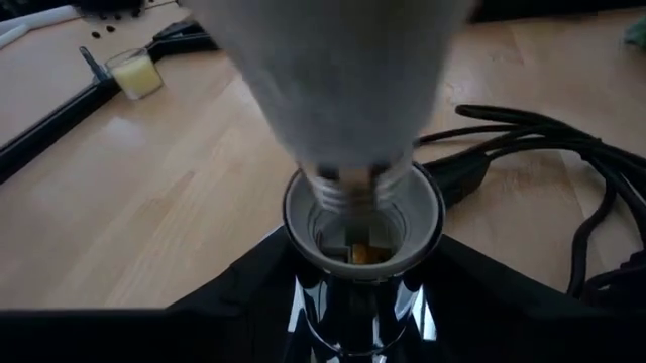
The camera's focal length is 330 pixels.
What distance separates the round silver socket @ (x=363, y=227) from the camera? 84 mm
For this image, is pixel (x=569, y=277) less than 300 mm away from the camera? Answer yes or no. Yes
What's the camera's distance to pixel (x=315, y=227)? 83 mm
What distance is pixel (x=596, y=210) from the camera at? 171 mm
